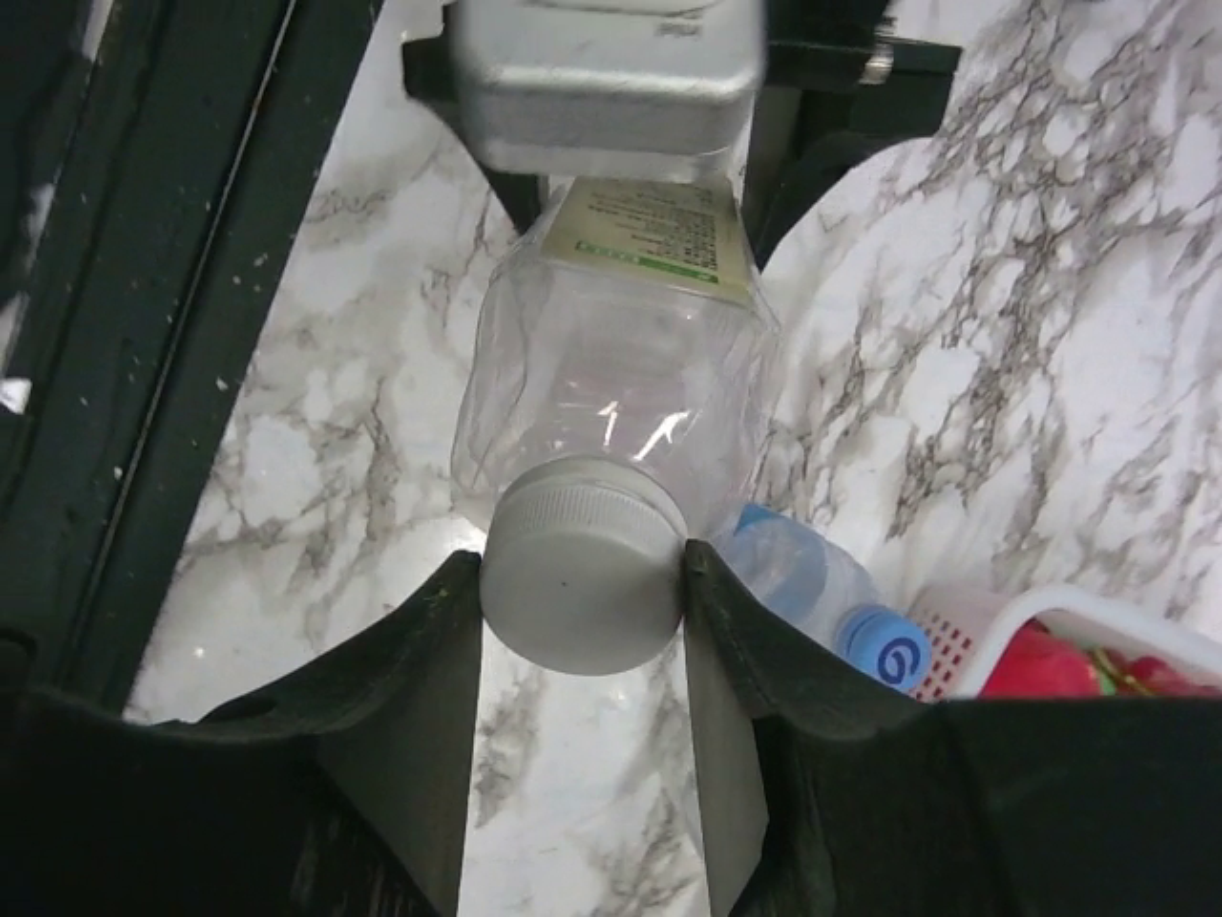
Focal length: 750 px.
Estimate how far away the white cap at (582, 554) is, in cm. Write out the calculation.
True size ~ 4.3 cm
Edge pixels: (576, 673), (588, 459)
Size in pixels = sqrt((588 - 576)**2 + (673 - 459)**2) = 214 px
Depth = focal length * true size / size in pixels = 750 * 4.3 / 214 = 15.1 cm
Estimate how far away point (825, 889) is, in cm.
5.2
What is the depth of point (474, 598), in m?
0.12
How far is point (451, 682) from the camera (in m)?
0.10
